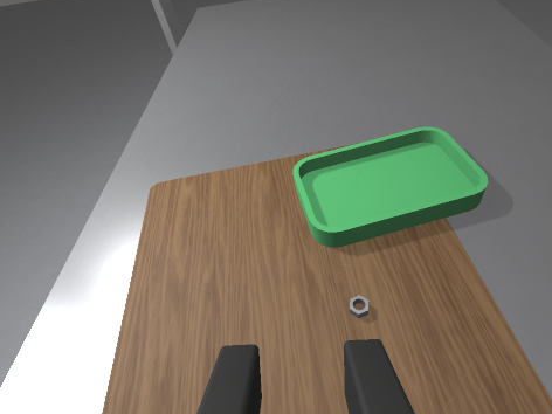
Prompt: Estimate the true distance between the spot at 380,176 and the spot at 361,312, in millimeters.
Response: 175

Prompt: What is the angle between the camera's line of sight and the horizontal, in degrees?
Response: 45

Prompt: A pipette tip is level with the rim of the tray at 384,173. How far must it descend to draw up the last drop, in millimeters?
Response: 18

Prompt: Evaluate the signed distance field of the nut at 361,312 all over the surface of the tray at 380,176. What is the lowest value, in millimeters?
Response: 61

